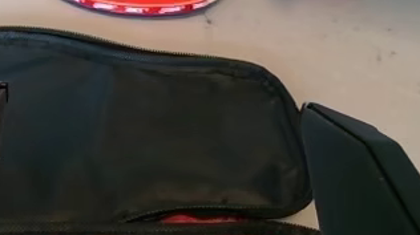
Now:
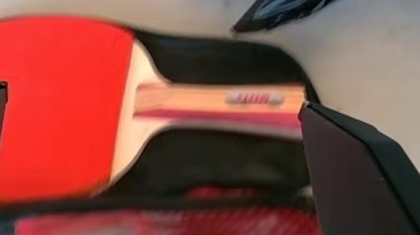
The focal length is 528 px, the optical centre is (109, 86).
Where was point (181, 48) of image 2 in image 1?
[158, 66]
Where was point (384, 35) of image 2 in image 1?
[369, 60]
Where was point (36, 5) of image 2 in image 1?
[5, 18]
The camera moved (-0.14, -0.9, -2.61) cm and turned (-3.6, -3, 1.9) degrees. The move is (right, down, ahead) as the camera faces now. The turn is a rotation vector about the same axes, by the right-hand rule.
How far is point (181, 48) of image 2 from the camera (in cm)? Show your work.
In image 1: (158, 66)
Lens distortion: small
Corrected for the turn = (158, 66) rotated by (3.6, 3, -1.9) degrees = (185, 30)
Parallax in y = 30 - 48 = -18 px
Pixels from centre = 30 - 86 = -56 px
Depth = (focal length * move down - pixels from centre * move ahead) / parallax = (528 * (-0.9) - (-56) * (-2.61)) / (-18) = (-475.2 - 146.16) / (-18) = -621.36 / (-18) = 34.5 cm
